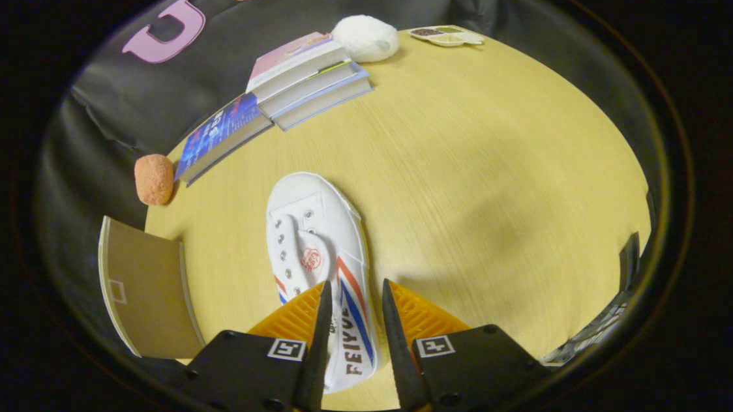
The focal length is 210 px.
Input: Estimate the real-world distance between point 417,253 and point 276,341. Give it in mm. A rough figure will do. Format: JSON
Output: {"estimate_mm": 152}
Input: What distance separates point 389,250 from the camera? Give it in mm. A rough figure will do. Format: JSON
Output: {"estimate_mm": 199}
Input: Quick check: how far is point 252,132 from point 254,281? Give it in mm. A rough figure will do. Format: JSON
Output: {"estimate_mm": 288}
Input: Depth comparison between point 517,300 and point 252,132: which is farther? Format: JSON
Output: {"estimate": "point 252,132"}
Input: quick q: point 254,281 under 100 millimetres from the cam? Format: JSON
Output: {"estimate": false}
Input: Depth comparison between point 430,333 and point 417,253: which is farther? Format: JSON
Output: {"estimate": "point 417,253"}
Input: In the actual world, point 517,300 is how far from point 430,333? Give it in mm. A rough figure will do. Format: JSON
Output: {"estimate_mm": 135}
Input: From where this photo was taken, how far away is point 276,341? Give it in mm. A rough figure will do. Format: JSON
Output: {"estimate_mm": 66}
